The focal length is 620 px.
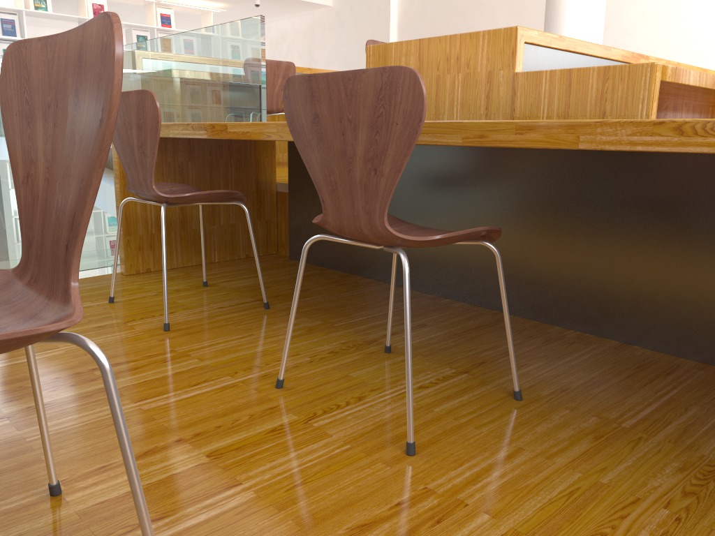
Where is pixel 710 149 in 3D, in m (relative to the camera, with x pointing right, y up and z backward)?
(0.51, 0.17, -0.90)

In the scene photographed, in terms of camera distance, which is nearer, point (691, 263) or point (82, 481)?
point (82, 481)

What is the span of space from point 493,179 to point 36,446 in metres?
1.49

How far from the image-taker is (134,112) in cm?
179

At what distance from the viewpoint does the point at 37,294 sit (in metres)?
0.73

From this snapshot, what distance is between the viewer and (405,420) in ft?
4.20

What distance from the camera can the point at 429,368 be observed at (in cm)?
157

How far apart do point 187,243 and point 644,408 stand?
1953mm

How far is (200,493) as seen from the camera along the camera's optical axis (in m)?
1.01

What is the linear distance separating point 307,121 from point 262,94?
187 cm

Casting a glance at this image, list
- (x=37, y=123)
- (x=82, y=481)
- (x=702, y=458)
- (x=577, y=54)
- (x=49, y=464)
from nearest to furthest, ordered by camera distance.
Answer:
(x=37, y=123) → (x=49, y=464) → (x=82, y=481) → (x=702, y=458) → (x=577, y=54)

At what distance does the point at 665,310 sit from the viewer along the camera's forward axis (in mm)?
1682

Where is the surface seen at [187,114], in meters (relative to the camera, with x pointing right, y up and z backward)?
(-0.74, 0.67, -2.68)

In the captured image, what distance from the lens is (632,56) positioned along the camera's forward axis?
2.77 meters

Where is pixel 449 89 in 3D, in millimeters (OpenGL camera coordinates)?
(355, 690, -2395)

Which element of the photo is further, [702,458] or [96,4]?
[96,4]

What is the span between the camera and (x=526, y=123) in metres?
1.11

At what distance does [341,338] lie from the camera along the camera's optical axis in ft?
5.88

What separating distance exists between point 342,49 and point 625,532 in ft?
28.0

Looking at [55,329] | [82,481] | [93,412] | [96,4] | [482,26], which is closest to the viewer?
[55,329]

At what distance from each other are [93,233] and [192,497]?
5.66 feet

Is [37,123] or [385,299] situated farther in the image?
[385,299]

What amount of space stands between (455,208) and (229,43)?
5.38 ft
